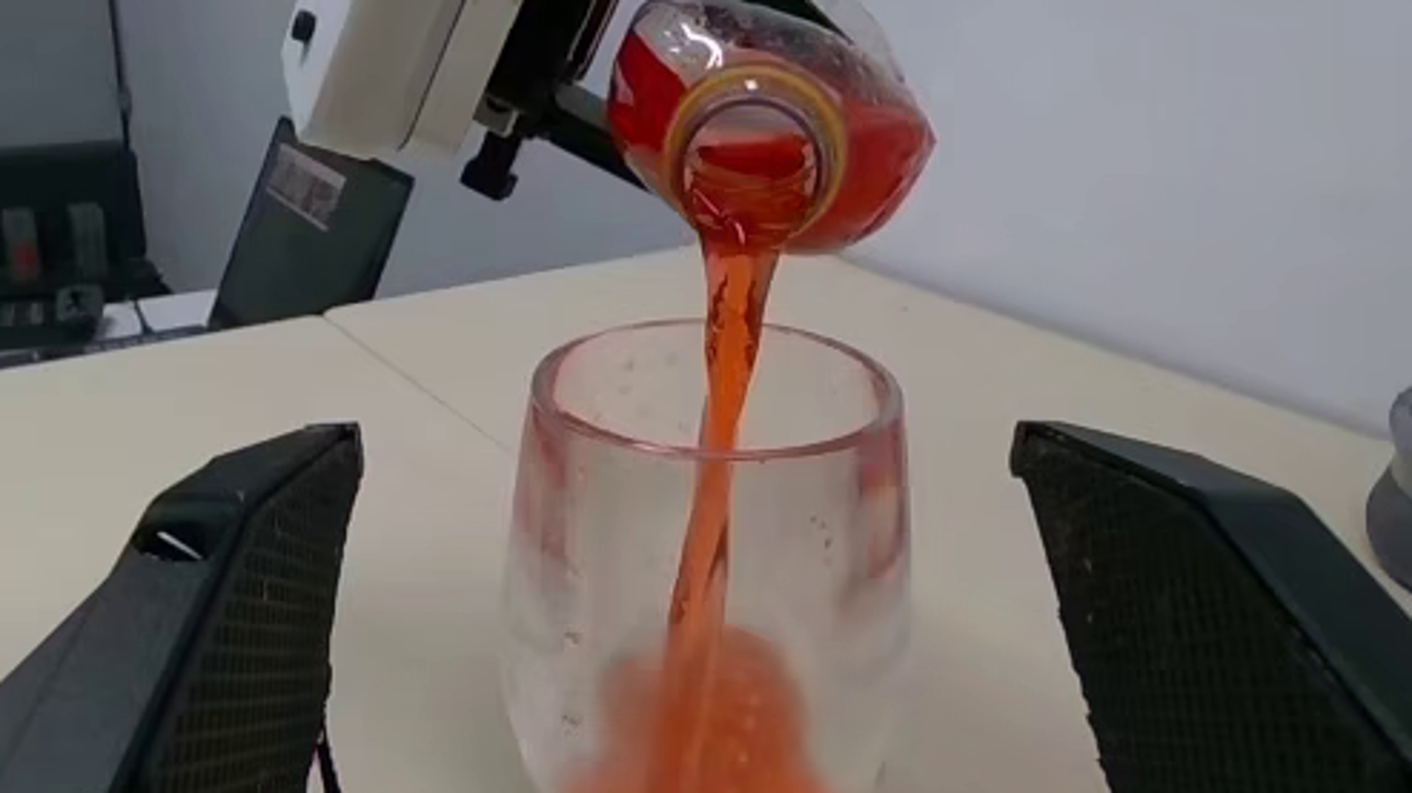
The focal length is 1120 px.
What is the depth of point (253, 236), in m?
1.035
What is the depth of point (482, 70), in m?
0.197
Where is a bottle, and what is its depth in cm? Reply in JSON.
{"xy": [789, 135], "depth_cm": 19.0}
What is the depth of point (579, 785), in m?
0.194
